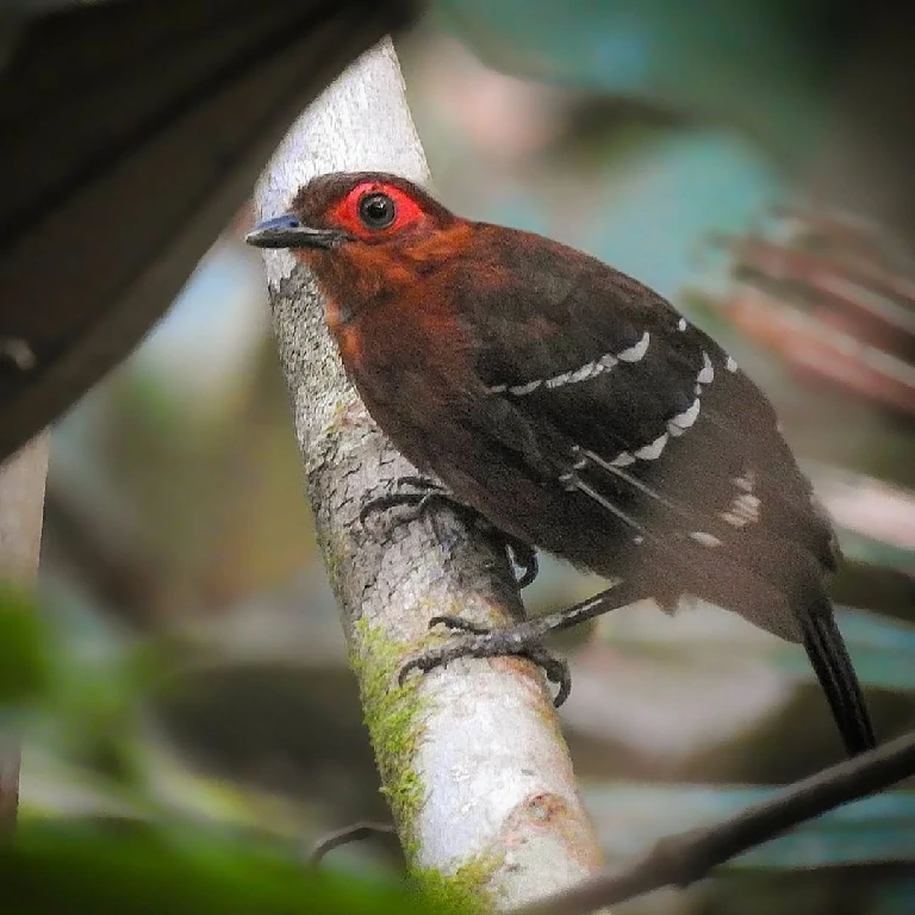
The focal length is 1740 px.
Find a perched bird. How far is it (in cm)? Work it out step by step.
Location: (572, 421)
Edges: (296, 197), (872, 730)
Apparent size = sqrt((872 - 296)**2 + (730 - 197)**2) = 785 px
Physical size ~ 13.2 cm
Distance = focal length * physical size / apparent size = 1740 * 13.2 / 785 = 29.3 cm
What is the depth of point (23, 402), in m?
0.185
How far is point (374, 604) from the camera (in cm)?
30.2
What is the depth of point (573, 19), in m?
0.223
